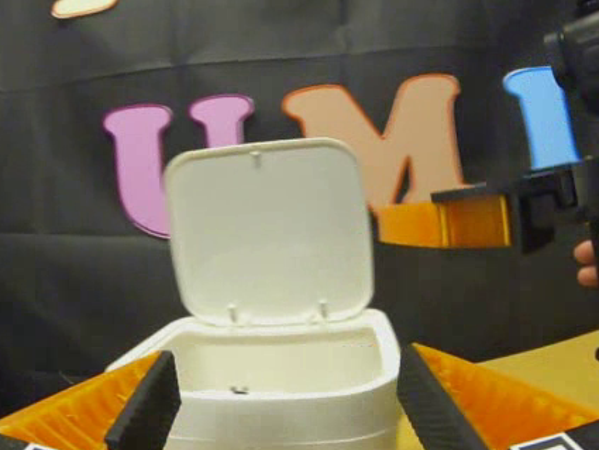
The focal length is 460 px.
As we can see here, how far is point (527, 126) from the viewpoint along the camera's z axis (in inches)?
30.71

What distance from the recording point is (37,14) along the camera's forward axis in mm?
757

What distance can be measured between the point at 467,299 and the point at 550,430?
2.571ft

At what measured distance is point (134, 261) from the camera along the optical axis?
814 mm

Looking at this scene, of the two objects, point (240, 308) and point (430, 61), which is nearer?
point (240, 308)

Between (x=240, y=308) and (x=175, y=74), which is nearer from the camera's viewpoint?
(x=240, y=308)

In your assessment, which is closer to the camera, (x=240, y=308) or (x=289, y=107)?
(x=240, y=308)

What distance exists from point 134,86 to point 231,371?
2.056 ft

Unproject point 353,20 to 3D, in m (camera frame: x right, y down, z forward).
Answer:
(0.107, -0.435, 0.760)

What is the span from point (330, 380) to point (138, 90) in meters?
0.67

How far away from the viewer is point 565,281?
81.1 centimetres

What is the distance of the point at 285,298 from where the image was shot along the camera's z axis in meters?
0.42

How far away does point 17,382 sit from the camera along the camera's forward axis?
812mm

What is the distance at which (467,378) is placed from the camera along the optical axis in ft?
0.42

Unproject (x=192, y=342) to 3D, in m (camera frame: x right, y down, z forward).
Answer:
(-0.098, 0.129, 0.403)

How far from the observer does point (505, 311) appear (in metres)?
0.82

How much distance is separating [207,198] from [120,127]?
504 mm

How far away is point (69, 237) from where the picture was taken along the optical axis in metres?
0.80

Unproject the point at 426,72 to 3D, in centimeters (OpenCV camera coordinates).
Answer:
(24.2, -31.4, 76.4)

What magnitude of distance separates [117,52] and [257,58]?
0.938 feet

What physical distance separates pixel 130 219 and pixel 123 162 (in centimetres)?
12.2
